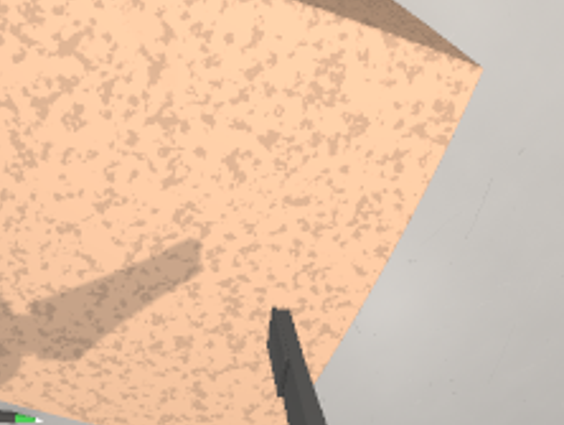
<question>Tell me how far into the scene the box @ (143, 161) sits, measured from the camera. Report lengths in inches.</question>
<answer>about 7.3 inches</answer>
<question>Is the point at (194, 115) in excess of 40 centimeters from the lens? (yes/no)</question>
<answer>no</answer>
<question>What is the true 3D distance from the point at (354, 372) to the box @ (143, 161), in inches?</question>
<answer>about 9.6 inches</answer>
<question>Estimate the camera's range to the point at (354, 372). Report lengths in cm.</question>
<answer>about 38.6 centimeters</answer>
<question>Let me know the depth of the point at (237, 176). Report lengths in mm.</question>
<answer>about 194 millimeters</answer>
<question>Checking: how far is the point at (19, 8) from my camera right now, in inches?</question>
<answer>about 6.2 inches</answer>
